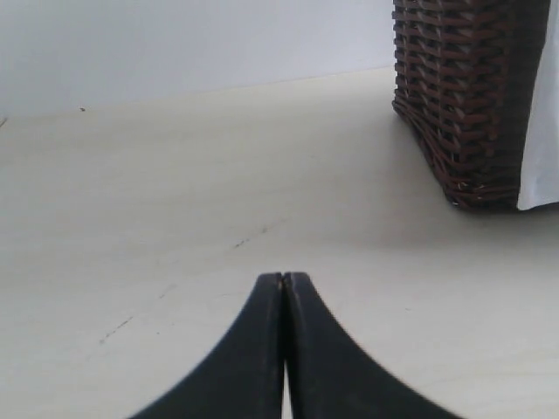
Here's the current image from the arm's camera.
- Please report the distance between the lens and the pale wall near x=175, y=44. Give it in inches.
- Approx. 24.4 inches
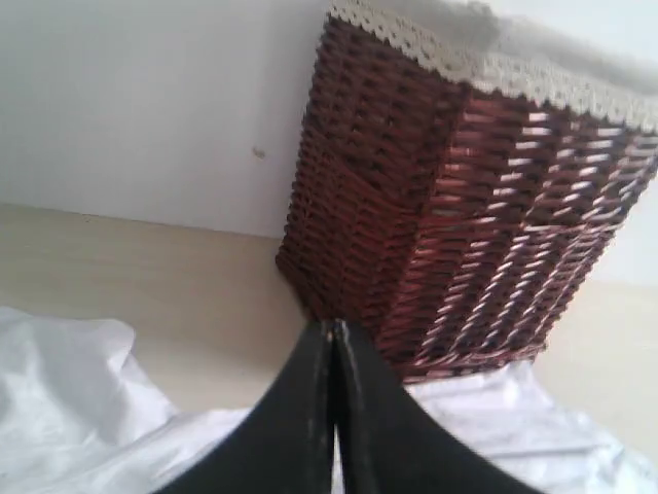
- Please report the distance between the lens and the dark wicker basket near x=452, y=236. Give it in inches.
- Approx. 16.2 inches
